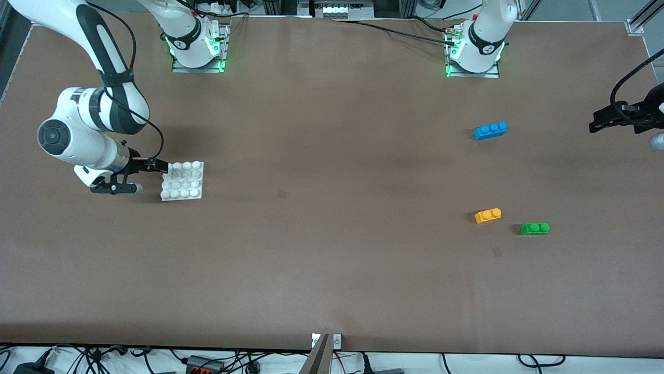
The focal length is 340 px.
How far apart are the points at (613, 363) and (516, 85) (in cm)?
92.4
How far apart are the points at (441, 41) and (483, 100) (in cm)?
29.3
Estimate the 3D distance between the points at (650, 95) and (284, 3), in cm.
232.5
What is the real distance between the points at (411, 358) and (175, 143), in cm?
101.6
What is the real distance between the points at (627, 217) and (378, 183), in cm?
79.7
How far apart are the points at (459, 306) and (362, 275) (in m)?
0.29
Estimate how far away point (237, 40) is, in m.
1.31
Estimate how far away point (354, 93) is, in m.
1.23
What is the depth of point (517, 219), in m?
1.08
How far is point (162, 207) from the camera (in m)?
1.10
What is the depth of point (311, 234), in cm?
106.5
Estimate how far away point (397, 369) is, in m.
0.94
